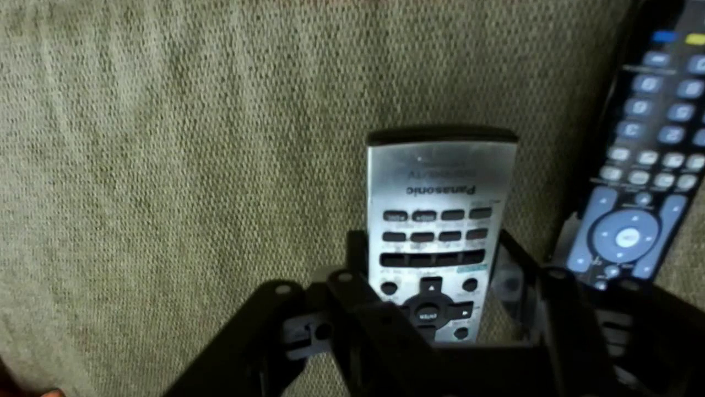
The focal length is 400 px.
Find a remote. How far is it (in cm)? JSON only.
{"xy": [439, 167], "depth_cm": 14.1}
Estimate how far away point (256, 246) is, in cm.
22.6
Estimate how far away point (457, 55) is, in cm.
17.7
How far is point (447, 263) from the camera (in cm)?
15.6
